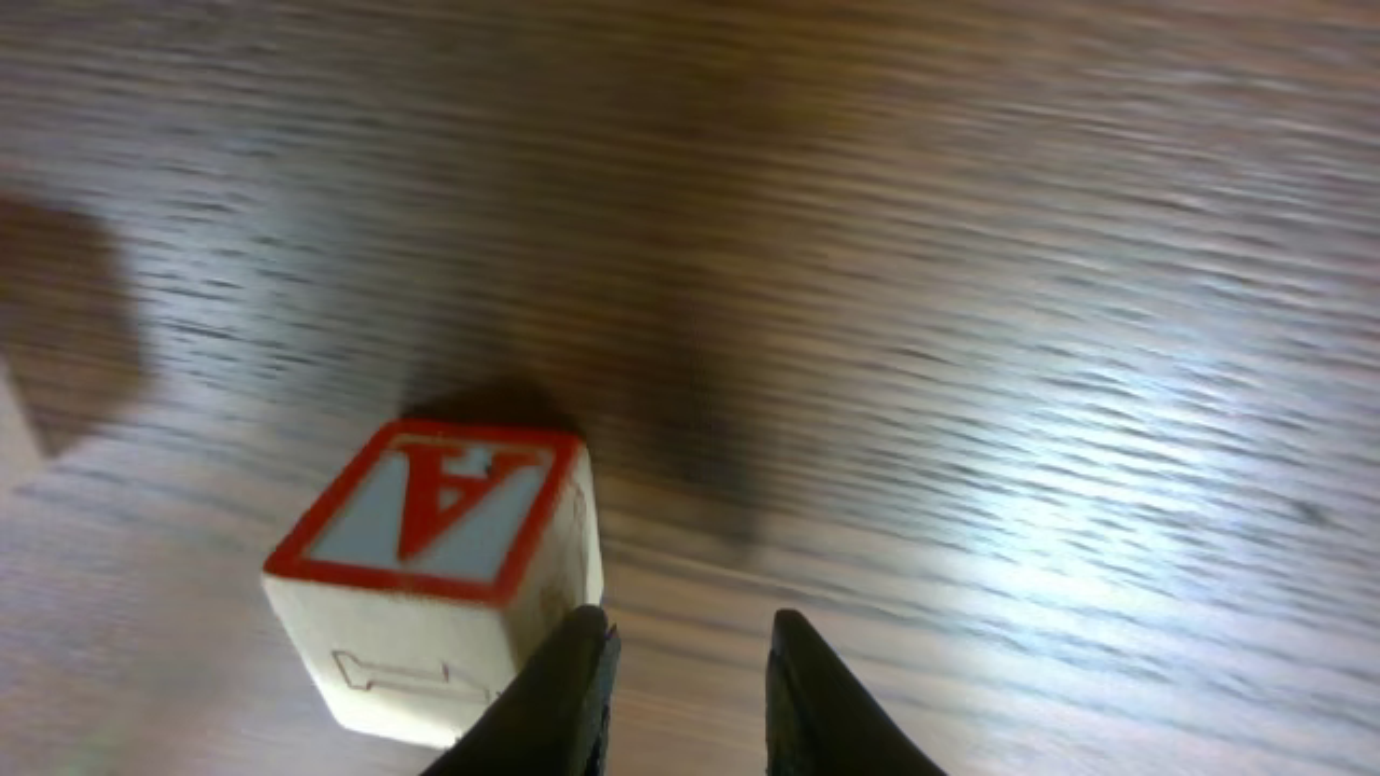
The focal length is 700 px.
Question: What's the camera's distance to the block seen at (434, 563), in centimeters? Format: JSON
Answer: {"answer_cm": 7.6}

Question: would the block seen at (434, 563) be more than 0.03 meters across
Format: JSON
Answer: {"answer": true}

